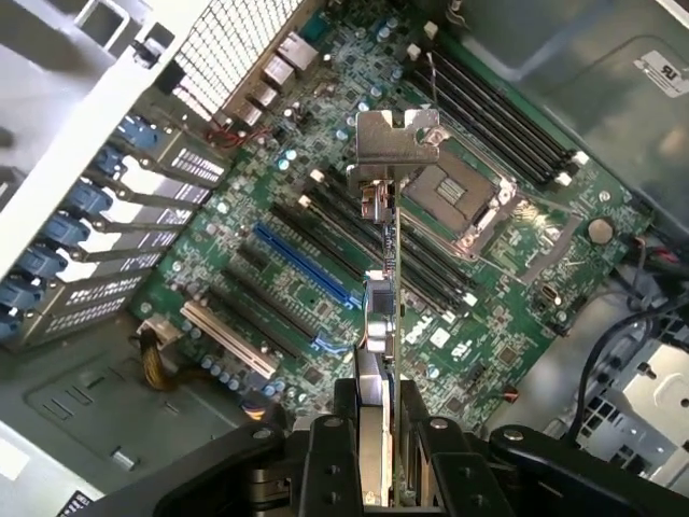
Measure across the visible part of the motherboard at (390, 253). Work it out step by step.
Real size ≈ 28.8 cm
Edges: (242, 141), (534, 362)
Apparent size = sqrt((534 - 242)^2 + (362 - 141)^2) = 366 px
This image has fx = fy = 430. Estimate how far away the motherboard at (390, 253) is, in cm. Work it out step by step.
Depth = focal length * real size / apparent size = 430 * 28.8 / 366 = 33.8 cm
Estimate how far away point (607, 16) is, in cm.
21.2
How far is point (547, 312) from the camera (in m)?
0.334
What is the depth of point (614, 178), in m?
0.330
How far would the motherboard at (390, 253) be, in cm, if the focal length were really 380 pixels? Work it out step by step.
Depth = focal length * real size / apparent size = 380 * 28.8 / 366 = 29.9 cm
